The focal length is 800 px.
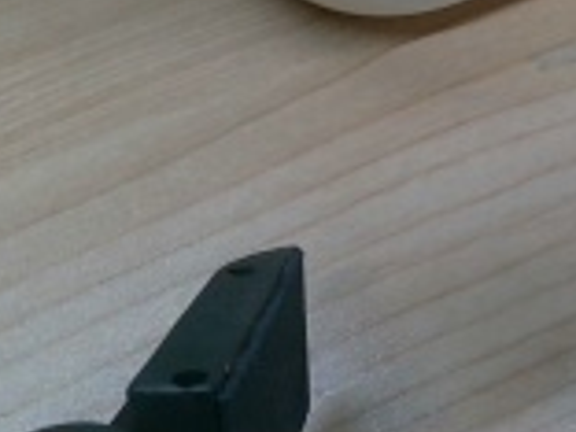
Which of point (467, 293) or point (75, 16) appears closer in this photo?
point (467, 293)

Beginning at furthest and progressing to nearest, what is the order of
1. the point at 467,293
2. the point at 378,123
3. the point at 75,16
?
the point at 75,16 → the point at 378,123 → the point at 467,293

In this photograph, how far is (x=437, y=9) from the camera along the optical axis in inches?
6.19

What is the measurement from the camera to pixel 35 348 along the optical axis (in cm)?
12.8

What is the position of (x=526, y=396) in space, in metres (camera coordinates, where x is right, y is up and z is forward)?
(0.035, -0.026, 0.112)

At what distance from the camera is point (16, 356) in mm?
127

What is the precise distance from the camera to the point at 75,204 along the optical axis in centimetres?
14.2

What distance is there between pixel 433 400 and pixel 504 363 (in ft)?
0.040

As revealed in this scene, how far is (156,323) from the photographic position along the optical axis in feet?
0.418

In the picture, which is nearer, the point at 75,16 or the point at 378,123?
the point at 378,123

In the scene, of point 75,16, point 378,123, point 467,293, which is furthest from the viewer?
point 75,16

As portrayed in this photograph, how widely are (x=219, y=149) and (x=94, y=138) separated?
0.073ft

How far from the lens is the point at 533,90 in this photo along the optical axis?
5.65 inches

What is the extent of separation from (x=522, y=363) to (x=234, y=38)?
0.083 m

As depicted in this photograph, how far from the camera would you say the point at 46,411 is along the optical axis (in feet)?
0.400

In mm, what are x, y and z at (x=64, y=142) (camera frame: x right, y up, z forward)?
(-38, 13, 149)

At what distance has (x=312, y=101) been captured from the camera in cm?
14.8

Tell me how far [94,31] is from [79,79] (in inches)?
0.49

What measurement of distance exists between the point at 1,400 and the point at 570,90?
4.22 inches

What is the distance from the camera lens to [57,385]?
12.4 cm

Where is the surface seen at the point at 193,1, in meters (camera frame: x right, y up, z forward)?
(-0.017, 0.042, 0.165)
